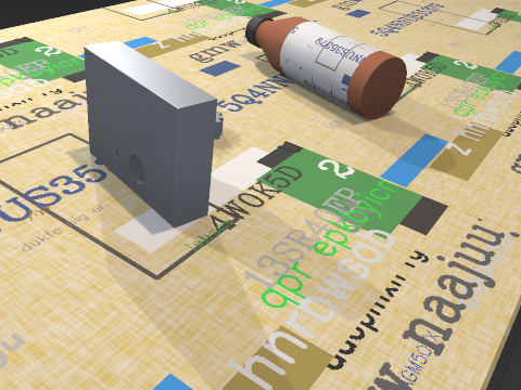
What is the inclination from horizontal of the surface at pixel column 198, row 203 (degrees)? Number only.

90

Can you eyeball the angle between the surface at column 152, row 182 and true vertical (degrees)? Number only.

0

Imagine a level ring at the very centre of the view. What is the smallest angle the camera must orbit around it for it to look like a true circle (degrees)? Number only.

57

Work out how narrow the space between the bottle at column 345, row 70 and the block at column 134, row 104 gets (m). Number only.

0.175

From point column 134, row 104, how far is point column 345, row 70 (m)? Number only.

0.204

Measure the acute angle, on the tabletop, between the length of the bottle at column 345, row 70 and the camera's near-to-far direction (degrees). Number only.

43

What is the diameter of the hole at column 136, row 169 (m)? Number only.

0.018

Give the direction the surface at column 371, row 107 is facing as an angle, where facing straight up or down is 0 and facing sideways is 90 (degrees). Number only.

90

